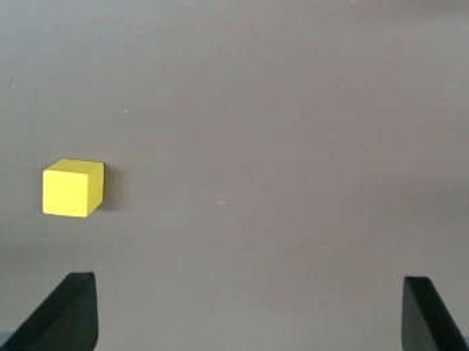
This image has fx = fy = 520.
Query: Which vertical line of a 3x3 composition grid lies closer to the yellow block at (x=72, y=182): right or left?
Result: Left.
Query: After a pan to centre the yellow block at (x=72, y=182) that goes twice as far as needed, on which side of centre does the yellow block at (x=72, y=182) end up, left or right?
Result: Right.
